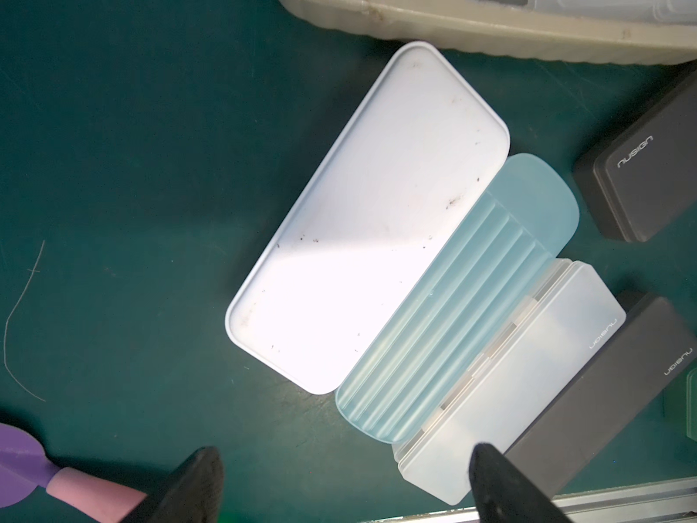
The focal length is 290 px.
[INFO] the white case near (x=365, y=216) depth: 17.7 cm
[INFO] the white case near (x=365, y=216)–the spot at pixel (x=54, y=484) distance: 27.7 cm
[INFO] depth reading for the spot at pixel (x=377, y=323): 19.2 cm
